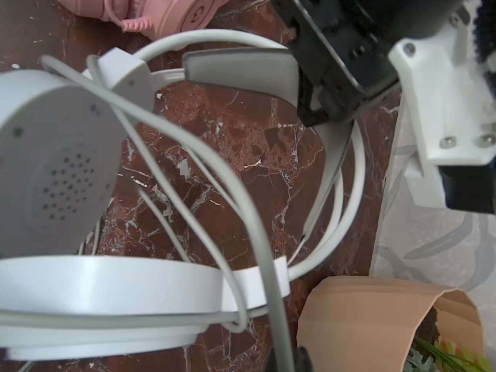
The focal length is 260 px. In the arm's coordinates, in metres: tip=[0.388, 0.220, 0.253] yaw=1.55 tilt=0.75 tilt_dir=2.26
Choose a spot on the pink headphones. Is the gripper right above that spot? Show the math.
Pink headphones: pixel (171, 1)
Spot straight below the gripper: (235, 320)
Error right in the picture ≈ 0.000 m
Error up in the picture ≈ 0.211 m
Picture right, in the arm's axes = (cos(yaw), sin(yaw)) = (cos(1.55), sin(1.55)) = (0.021, 1.000)
Picture up, in the arm's axes = (-sin(yaw), cos(yaw)) = (-1.000, 0.021)
Move = error right × picture right + error up × picture up = 0.000 × (0.021, 1.000) + 0.211 × (-1.000, 0.021) = (-0.211, 0.004) m
Goal = tip + move = (0.388, 0.220) + (-0.211, 0.004) = (0.177, 0.224) m
Length of the move = √((-0.211)² + 0.004²) = 0.211 m
Lined up (within 0.02 m)? 0.211 ≥ 0.02, so no
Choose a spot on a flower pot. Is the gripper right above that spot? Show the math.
Flower pot: pixel (385, 327)
Spot straight below the gripper: (235, 320)
Error right in the picture ≈ 0.191 m
Error up in the picture ≈ -0.068 m
Picture right, in the arm's axes = (cos(yaw), sin(yaw)) = (cos(1.55), sin(1.55)) = (0.021, 1.000)
Picture up, in the arm's axes = (-sin(yaw), cos(yaw)) = (-1.000, 0.021)
Move = error right × picture right + error up × picture up = 0.191 × (0.021, 1.000) + (-0.068) × (-1.000, 0.021) = (0.072, 0.190) m
Goal = tip + move = (0.388, 0.220) + (0.072, 0.190) = (0.460, 0.410) m
Length of the move = √(0.072² + 0.190²) = 0.203 m
Lined up (within 0.02 m)? 0.203 ≥ 0.02, so no
